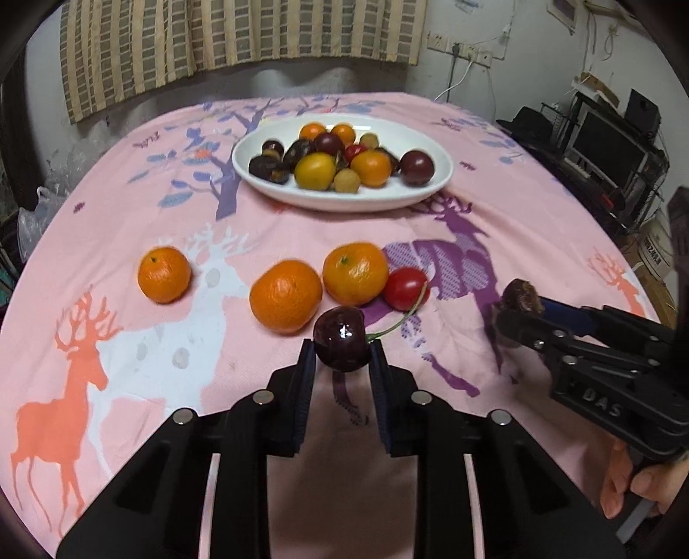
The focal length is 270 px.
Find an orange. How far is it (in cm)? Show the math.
Pixel: (285, 297)
Endpoints: (260, 322), (315, 270)
Size in the image = sqrt((315 - 260)^2 + (322 - 270)^2) = 76 px
True size: about 4.3 cm
Depth = focal length * true size / size in the image = 270 * 4.3 / 76 = 15.3 cm
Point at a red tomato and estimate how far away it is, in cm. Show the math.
Pixel: (405, 282)
Endpoints: (392, 307), (414, 268)
Size in the image = sqrt((414 - 392)^2 + (307 - 268)^2) = 45 px
True size: about 2.9 cm
Depth = focal length * true size / size in the image = 270 * 2.9 / 45 = 17.4 cm
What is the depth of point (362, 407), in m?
0.14
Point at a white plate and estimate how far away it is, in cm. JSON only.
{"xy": [398, 138], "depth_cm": 33.6}
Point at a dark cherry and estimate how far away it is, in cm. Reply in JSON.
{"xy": [417, 167], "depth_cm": 24.7}
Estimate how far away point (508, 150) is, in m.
0.39
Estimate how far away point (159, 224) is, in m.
0.22
